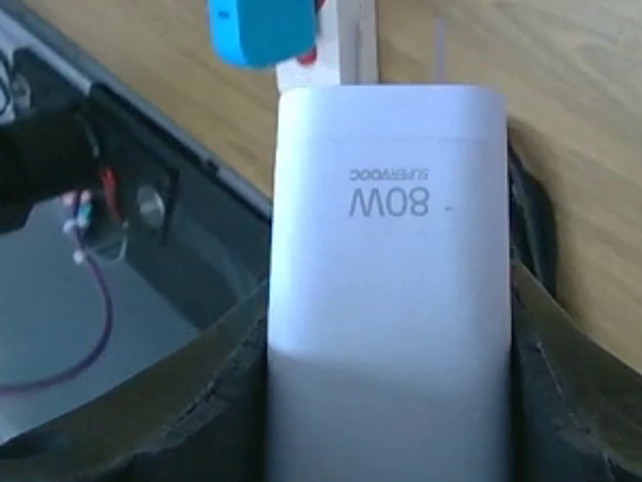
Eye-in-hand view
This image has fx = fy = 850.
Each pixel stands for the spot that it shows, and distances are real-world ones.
<question>What's the spatial distance between the point at <394, 28> and the point at <555, 142>?</question>
<answer>Around 0.101 m.</answer>
<question>Compute the depth of the point at <394, 28> in camera coordinates.</question>
<answer>Around 0.410 m.</answer>
<question>Which is the closer of the two, the point at <373, 354> or the point at <640, 273>?</question>
<answer>The point at <373, 354>.</answer>
